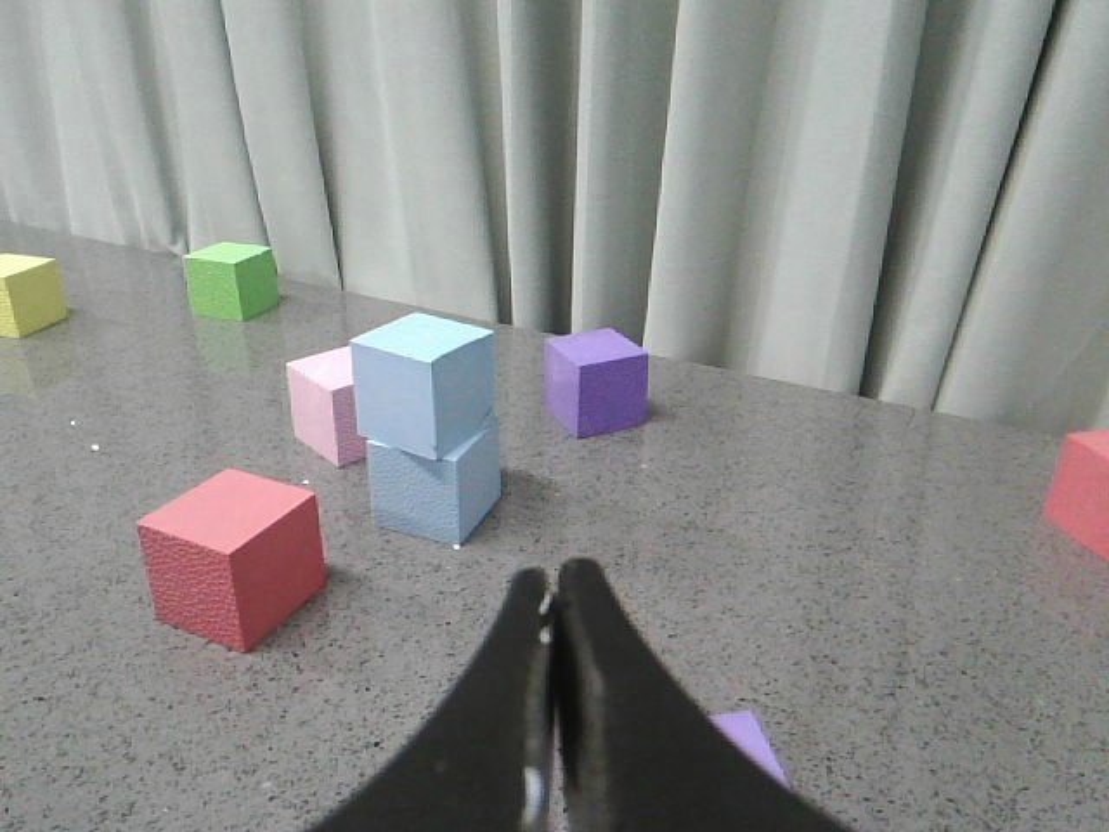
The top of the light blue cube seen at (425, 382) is 12.1 cm above the table.
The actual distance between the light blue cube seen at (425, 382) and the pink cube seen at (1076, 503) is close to 40.1 cm.
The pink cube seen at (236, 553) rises 6.0 cm from the table.
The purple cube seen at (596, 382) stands 6.0 cm high.
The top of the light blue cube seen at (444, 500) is 5.3 cm above the table.
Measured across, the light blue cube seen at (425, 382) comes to 8.0 cm.
